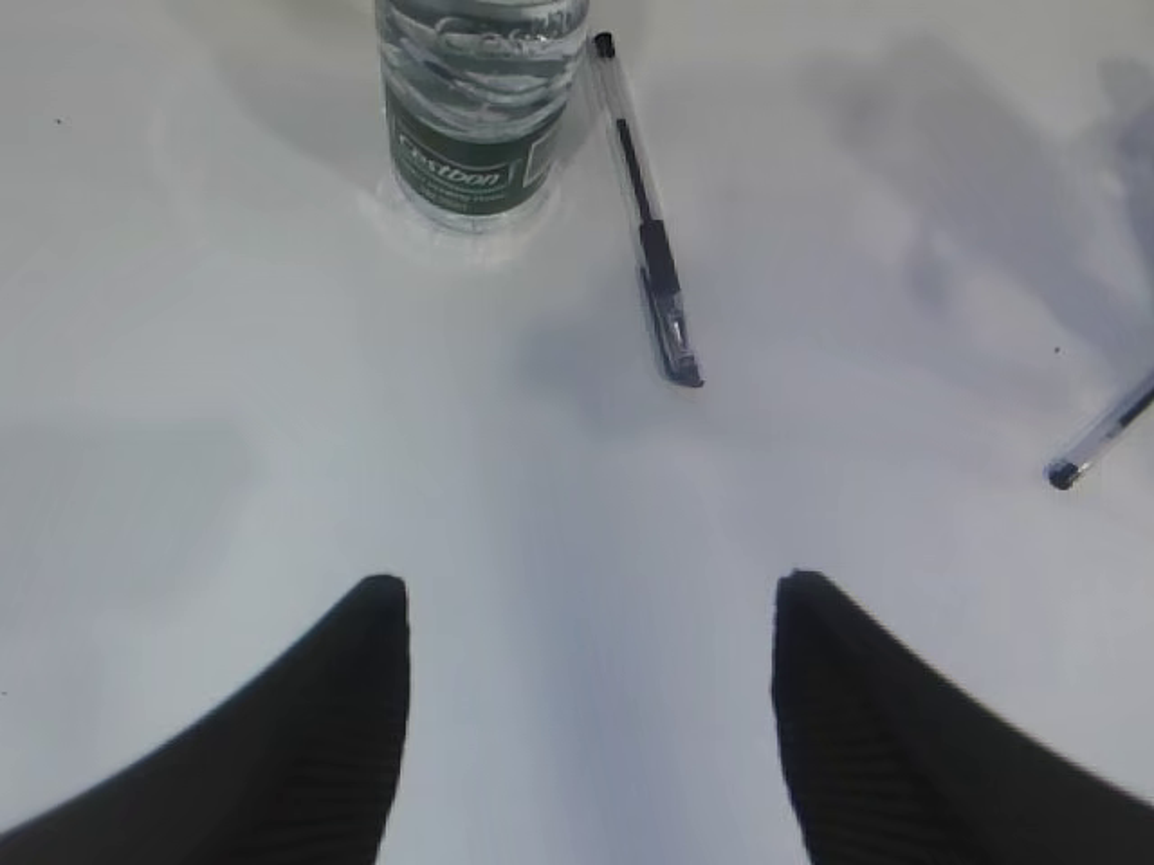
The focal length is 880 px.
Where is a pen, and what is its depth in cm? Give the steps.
Pixel: (655, 256)
Edges: (599, 35), (687, 387)
Apparent span = sqrt((687 - 599)^2 + (387 - 35)^2) = 363 px
Real span ≈ 15.1 cm
Depth = focal length * real span / apparent span = 880 * 15.1 / 363 = 36.6 cm
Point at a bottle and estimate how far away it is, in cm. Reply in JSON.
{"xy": [478, 72], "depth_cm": 24.1}
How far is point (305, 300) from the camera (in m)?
0.328
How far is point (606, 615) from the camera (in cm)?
32.0
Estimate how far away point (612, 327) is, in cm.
34.4
